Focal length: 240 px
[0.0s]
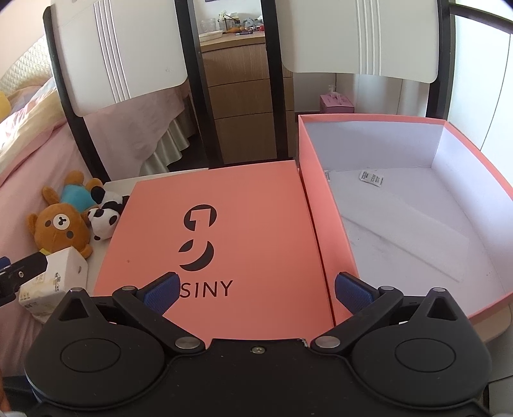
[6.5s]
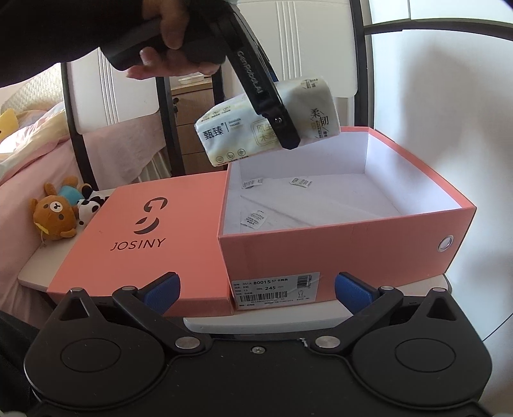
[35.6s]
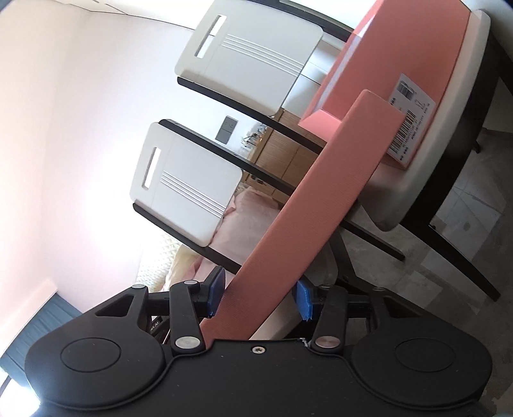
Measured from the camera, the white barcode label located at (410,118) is 203 mm away.
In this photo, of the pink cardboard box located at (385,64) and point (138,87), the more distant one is point (138,87).
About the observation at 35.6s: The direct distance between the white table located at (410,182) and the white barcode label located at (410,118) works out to 70 mm.
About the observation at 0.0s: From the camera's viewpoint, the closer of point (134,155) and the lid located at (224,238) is the lid located at (224,238).
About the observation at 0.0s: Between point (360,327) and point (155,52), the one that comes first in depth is point (360,327).
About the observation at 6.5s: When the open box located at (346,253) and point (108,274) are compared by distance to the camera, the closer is the open box located at (346,253).
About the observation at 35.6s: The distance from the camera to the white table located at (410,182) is 209 mm.
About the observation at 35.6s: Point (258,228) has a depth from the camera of 1048 mm.
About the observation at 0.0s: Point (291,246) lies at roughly 281 mm from the camera.
